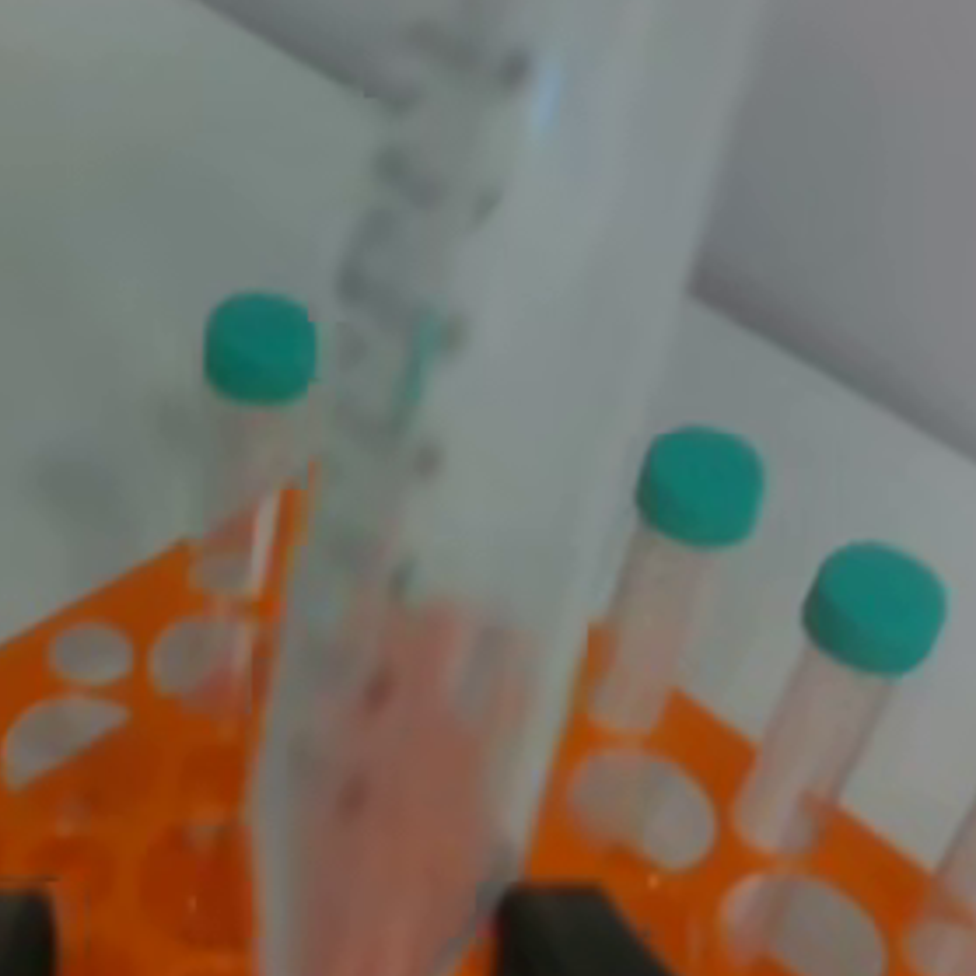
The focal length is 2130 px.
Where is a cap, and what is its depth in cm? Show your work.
Location: (876, 603)
Edges: (815, 578), (937, 639)
Apparent span = √((937 − 815)² + (639 − 578)²) = 136 px
Actual span ≈ 2.3 cm
Distance = focal length × actual span ÷ apparent span = 2130 × 2.3 ÷ 136 = 36.0 cm
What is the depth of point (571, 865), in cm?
40.9
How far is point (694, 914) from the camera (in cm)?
39.4
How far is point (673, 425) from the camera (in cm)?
56.8
